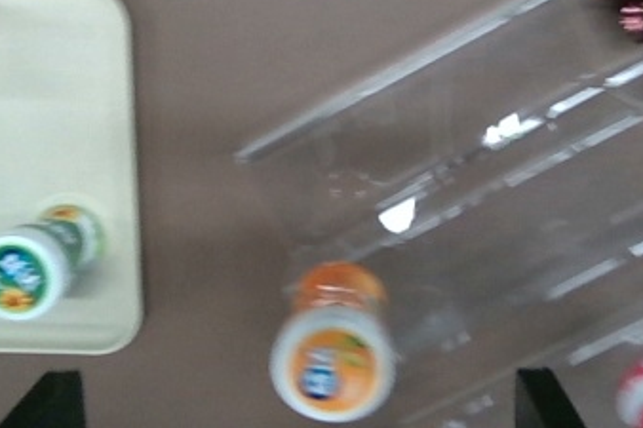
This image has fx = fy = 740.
Query: Is the tray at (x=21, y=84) less than 20 centimeters from where the fingers end?
Result: Nope
Query: What's the forward offset of the orange bottle from the fingertips along the tool axis (centimeters)?
Result: 18.4
